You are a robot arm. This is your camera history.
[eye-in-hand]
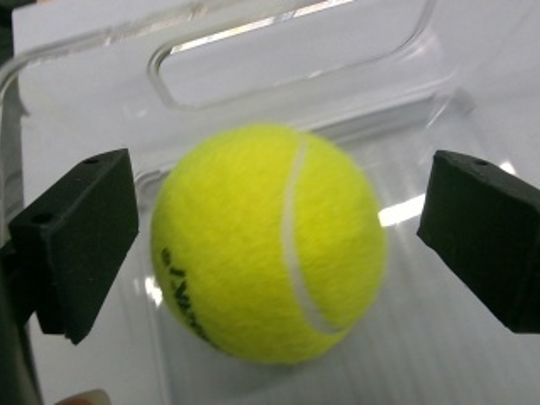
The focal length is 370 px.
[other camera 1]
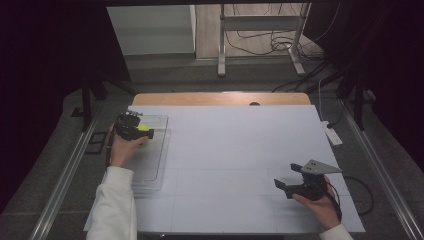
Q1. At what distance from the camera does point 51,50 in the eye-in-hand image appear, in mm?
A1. around 194 mm

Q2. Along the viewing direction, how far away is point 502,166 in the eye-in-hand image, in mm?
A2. around 146 mm

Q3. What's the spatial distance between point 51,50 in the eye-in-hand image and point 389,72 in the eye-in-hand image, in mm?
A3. around 176 mm

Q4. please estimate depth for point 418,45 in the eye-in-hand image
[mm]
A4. around 168 mm

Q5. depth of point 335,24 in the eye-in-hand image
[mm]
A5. around 175 mm

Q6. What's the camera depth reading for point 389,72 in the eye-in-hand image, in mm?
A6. around 164 mm

